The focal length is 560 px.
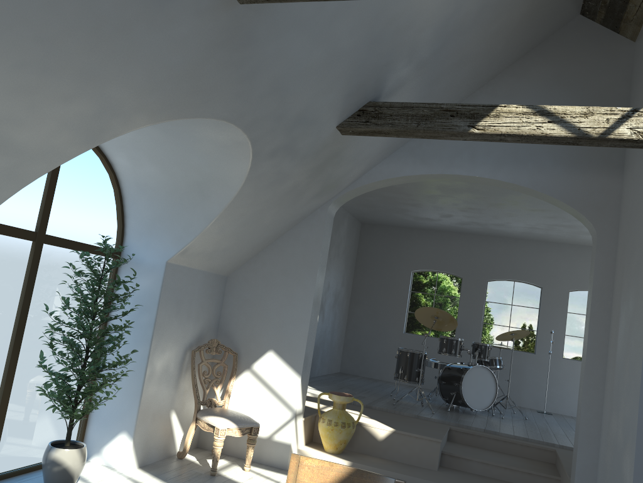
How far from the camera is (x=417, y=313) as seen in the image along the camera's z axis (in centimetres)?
801

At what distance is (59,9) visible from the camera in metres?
2.39

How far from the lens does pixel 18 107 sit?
2.69 meters

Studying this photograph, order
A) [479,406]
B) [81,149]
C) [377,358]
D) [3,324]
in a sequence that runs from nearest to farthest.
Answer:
[81,149] → [3,324] → [479,406] → [377,358]

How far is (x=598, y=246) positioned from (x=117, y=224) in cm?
435

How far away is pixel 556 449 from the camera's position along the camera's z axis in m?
6.25

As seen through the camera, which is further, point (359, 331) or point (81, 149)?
point (359, 331)

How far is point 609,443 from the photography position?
172 inches

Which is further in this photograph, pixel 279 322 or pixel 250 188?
pixel 279 322

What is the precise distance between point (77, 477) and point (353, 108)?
3.54 m

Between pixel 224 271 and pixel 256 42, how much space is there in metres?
3.12

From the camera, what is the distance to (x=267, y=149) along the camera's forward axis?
4.30 m

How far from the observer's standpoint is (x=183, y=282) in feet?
17.2

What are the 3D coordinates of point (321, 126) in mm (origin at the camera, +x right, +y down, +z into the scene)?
(-3, -918, 4462)

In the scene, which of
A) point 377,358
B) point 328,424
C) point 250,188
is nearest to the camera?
point 250,188

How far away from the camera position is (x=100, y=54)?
2.70 meters

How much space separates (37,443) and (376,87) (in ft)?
12.9

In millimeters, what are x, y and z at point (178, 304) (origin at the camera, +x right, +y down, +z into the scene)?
(-1338, 585, 5217)

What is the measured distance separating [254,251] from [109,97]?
3.10 meters

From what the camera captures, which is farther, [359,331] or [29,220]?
[359,331]

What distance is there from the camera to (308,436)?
6060mm

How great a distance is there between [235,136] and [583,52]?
3535mm

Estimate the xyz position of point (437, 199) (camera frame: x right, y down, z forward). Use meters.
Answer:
(1.69, -0.61, 8.11)
